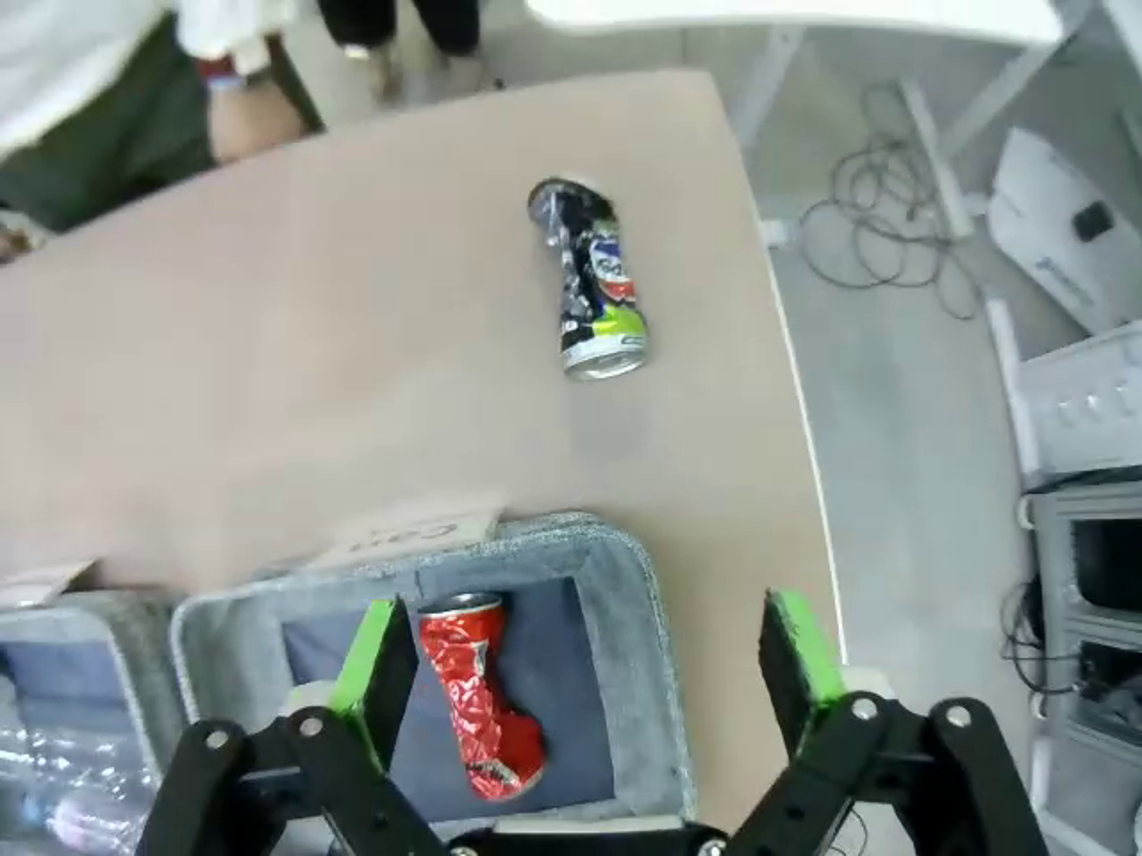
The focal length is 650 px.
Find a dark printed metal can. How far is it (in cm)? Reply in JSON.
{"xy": [604, 325], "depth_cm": 36.9}
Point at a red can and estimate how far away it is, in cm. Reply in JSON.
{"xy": [461, 625], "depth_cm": 35.7}
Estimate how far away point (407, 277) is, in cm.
43.1
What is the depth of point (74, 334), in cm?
43.3
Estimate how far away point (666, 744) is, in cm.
35.9
